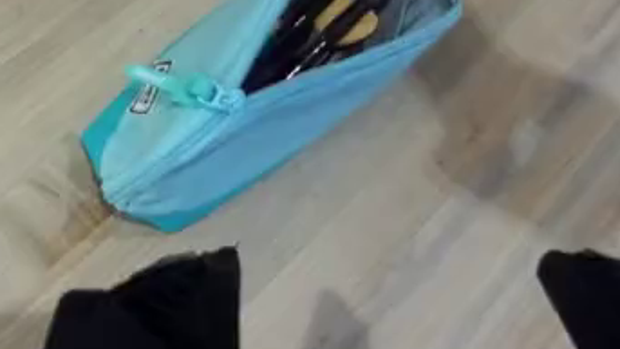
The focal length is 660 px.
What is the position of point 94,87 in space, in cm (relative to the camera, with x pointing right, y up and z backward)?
(-12.6, 5.1, -38.0)

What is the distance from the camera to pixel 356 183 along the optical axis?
0.42 metres

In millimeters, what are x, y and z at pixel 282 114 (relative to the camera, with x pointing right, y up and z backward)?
(-14, 31, -343)

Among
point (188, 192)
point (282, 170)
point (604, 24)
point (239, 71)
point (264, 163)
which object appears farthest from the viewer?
point (604, 24)

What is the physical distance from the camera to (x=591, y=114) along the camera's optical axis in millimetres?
510

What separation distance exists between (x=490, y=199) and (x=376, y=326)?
12.3 cm

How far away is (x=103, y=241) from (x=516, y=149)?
289 millimetres

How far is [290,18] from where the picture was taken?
1.333 feet

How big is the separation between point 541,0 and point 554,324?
0.24 meters

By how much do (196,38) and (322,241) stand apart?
0.476ft

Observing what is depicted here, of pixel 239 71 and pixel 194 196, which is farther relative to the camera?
pixel 194 196

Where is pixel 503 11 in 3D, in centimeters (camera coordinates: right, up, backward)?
(13.9, 11.8, -50.7)

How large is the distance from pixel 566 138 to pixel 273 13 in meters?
0.27

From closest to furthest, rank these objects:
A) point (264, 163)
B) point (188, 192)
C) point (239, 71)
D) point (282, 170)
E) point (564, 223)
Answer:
1. point (239, 71)
2. point (188, 192)
3. point (264, 163)
4. point (282, 170)
5. point (564, 223)

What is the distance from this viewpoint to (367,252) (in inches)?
16.33

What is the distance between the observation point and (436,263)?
43.0cm

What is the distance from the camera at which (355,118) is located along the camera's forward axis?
438 mm

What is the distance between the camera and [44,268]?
34.2 centimetres

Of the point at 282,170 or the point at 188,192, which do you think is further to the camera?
the point at 282,170

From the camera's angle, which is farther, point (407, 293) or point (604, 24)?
point (604, 24)

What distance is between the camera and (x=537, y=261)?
457 mm

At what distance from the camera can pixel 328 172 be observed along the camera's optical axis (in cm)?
42.0

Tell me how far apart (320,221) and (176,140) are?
0.14 m
